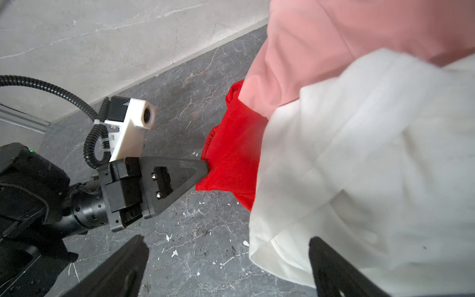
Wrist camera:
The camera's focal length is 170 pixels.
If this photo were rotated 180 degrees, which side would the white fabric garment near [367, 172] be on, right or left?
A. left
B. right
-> A. left
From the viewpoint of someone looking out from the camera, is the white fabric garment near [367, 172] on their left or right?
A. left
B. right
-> B. right
